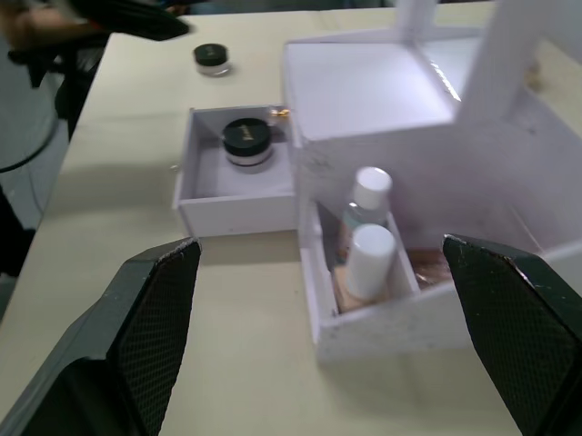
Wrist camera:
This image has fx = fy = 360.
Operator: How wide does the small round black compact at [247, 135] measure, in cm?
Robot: 4.9 cm
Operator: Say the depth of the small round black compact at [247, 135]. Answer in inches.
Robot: 14.8 in
